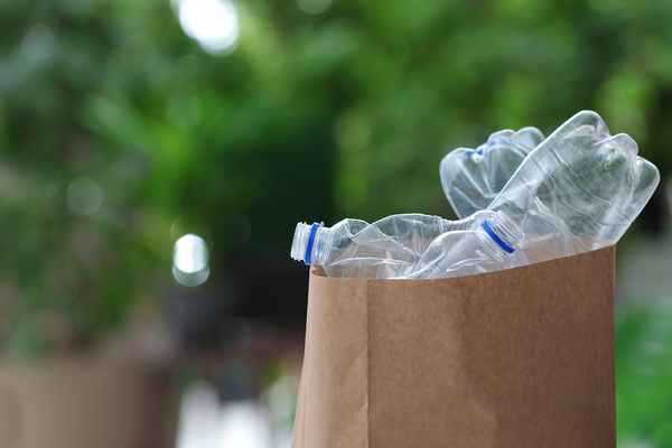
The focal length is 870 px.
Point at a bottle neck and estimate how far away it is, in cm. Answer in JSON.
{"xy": [500, 235], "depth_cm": 59.3}
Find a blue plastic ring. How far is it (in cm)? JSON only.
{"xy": [310, 244], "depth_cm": 62.2}
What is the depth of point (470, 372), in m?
0.580
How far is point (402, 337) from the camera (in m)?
0.582
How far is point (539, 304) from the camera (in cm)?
59.3
